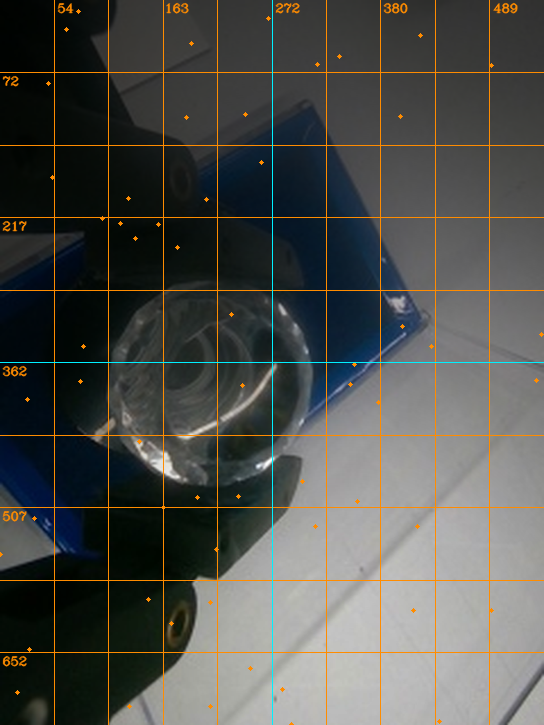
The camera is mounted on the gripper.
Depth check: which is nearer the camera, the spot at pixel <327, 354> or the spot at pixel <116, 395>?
The spot at pixel <116, 395>.

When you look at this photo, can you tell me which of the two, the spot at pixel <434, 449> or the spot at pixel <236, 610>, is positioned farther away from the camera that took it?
The spot at pixel <434, 449>.

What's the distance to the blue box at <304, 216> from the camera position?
15.3cm.

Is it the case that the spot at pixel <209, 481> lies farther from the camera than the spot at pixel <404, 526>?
No.

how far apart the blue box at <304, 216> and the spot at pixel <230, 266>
8.2cm.

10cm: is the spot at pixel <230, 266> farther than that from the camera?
No.

